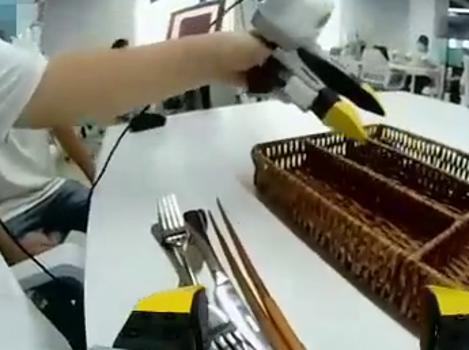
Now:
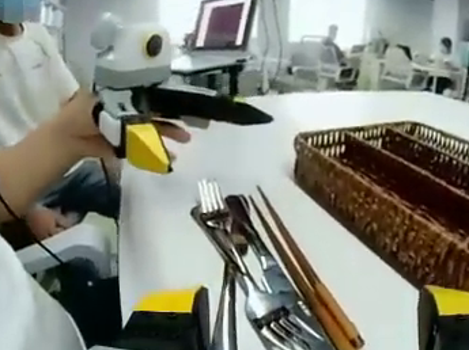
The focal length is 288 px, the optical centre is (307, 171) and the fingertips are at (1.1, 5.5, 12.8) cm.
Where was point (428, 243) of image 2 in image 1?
[379, 255]
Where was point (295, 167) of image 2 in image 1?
[254, 179]
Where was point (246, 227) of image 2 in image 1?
[202, 242]
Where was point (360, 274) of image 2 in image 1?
[312, 288]
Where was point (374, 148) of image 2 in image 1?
[333, 155]
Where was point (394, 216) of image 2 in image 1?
[345, 228]
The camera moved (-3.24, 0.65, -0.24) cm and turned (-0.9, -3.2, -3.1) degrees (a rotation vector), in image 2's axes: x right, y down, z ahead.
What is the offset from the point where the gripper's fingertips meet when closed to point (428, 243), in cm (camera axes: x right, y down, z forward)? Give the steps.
Match in image 1: (379, 255)
Lens distortion: too large to triangulate
Estimated depth ~ 20.5 cm
Right of the camera ~ 9.4 cm
Down from the camera ~ 5.7 cm
Offset = (right, down, depth) - fingertips = (9.4, 5.7, 20.5) - (1.1, 5.5, 12.8) = (8.3, 0.2, 7.7) cm
If I closed now, would that point be between the fingertips? no
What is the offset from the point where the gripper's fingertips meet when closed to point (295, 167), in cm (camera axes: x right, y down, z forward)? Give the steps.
Match in image 1: (254, 179)
Lens distortion: small
Corrected for the turn = (254, 179) rotated by (0.9, 3.2, 3.1) degrees = (270, 172)
Shift in x = 270 - 295 = -25 px
Pixels from centre = 270 - 307 = -37 px
Depth = (focal length * move right - pixels from centre * move ahead) / shift = (288 * (-3.24) - (-37) * (-0.24)) / (-25) = (-933.12 - 8.88) / (-25) = -942 / (-25) = 37.7 cm
Right of the camera = (x - centre x) * depth / focal length = (295 - 307) * 37.7 / 288 = -1.6 cm
Down from the camera = (y - centre y) * depth / focal length = (167 - 171) * 37.7 / 288 = -0.5 cm
Offset = (right, down, depth) - fingertips = (-1.6, -0.5, 37.7) - (1.1, 5.5, 12.8) = (-2.7, -6.0, 24.9) cm
If I closed now, would that point be between the fingertips? no
